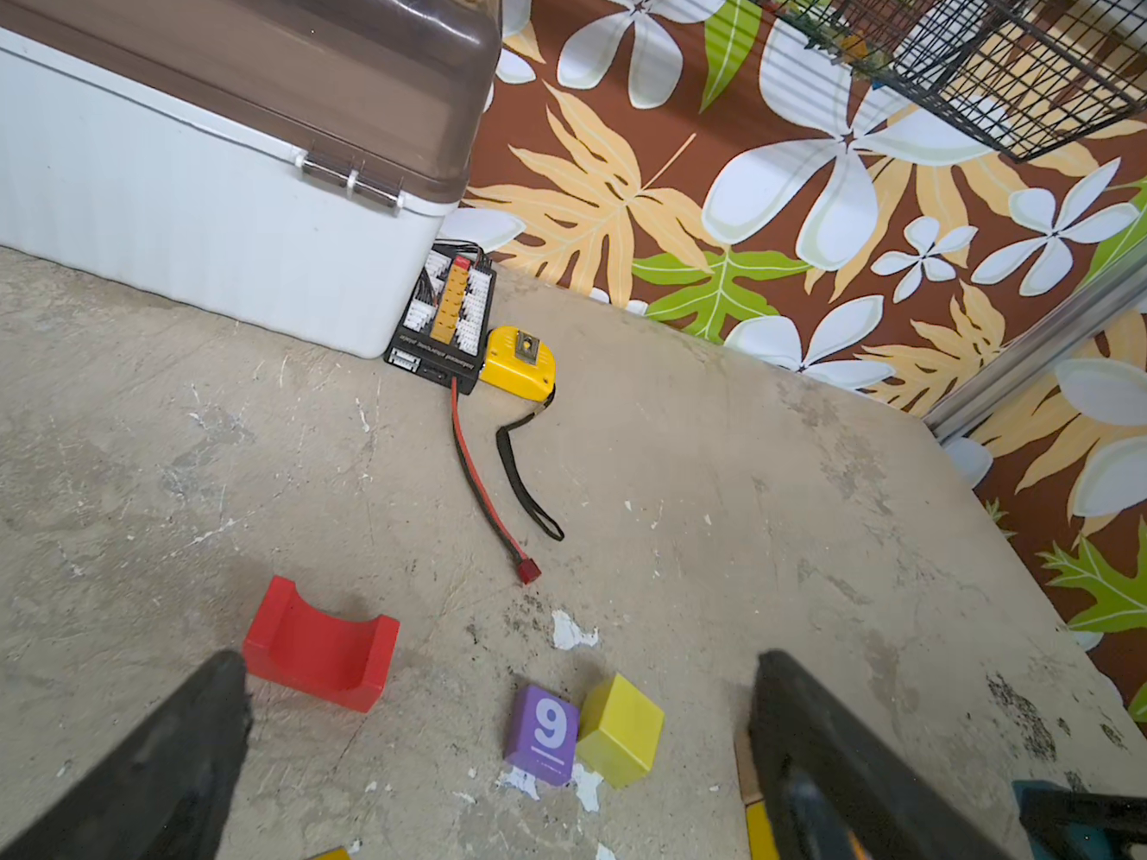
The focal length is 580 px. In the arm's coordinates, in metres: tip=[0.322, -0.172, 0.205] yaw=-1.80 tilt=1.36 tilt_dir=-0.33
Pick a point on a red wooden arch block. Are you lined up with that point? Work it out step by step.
Red wooden arch block: at (317, 654)
Going straight down, the gripper lands: below the image
Offset right in the image ≈ -0.006 m
Offset up in the image ≈ 0.080 m
Image right, in the arm's axes = (cos(yaw), sin(yaw)) = (cos(-1.80), sin(-1.80)) = (-0.227, -0.974)
Image up, in the arm's axes = (-sin(yaw), cos(yaw)) = (0.974, -0.227)
Move = offset right × image right + offset up × image up = -0.006 × (-0.227, -0.974) + 0.080 × (0.974, -0.227) = (0.079, -0.012) m
Goal = tip + move = (0.322, -0.172) + (0.079, -0.012) = (0.401, -0.184) m
Distance to move = √(0.079² + (-0.012)²) = 0.080 m
Lined up (within 0.02 m)? 0.080 ≥ 0.02, so no
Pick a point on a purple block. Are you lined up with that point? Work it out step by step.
Purple block: at (546, 718)
Going straight down, the gripper lands: below the image
Offset right in the image ≈ 0.105 m
Offset up in the image ≈ 0.069 m
Image right, in the arm's axes = (cos(yaw), sin(yaw)) = (cos(-1.80), sin(-1.80)) = (-0.227, -0.974)
Image up, in the arm's axes = (-sin(yaw), cos(yaw)) = (0.974, -0.227)
Move = offset right × image right + offset up × image up = 0.105 × (-0.227, -0.974) + 0.069 × (0.974, -0.227) = (0.043, -0.118) m
Goal = tip + move = (0.322, -0.172) + (0.043, -0.118) = (0.365, -0.290) m
Distance to move = √(0.043² + (-0.118)²) = 0.126 m
Lined up (within 0.02 m)? 0.126 ≥ 0.02, so no
